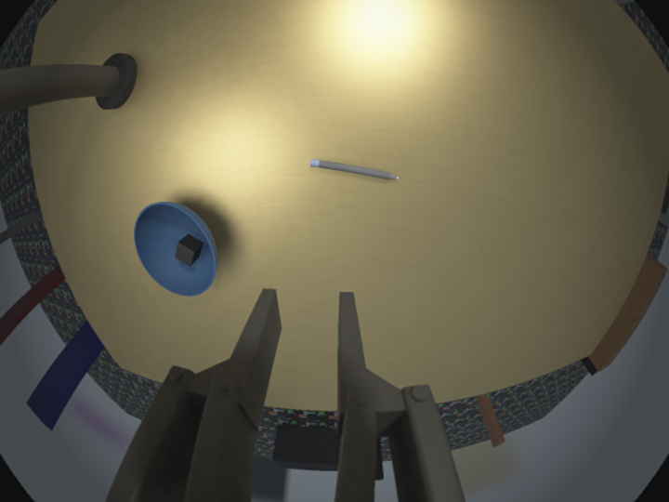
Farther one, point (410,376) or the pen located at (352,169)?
Point (410,376)

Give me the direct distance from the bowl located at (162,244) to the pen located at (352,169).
303 millimeters

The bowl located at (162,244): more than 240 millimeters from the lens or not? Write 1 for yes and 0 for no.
1

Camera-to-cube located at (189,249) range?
289 millimeters

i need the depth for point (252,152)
265 millimeters

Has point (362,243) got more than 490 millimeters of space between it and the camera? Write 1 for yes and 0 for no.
0

